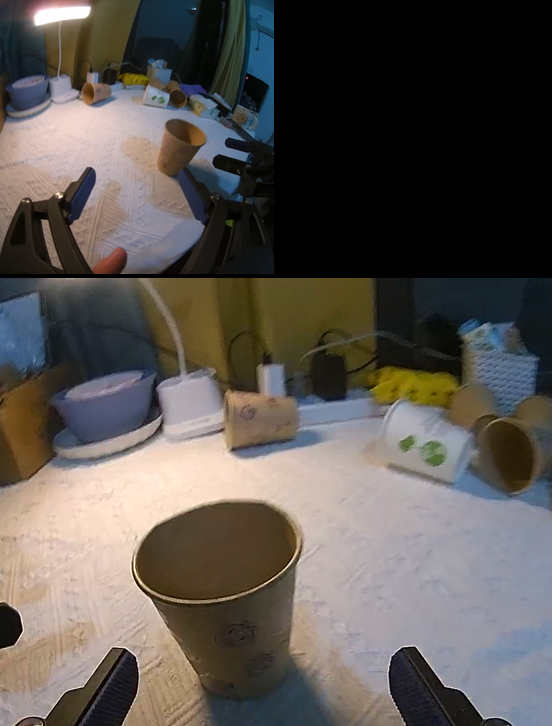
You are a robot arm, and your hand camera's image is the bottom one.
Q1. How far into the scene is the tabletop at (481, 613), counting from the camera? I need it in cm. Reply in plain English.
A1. Close to 20 cm.

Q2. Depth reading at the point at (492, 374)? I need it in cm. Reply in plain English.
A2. Around 43 cm.

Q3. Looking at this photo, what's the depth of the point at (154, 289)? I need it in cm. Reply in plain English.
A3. Depth: 46 cm.

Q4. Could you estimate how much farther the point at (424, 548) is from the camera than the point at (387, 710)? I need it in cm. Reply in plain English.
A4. Estimated 11 cm.

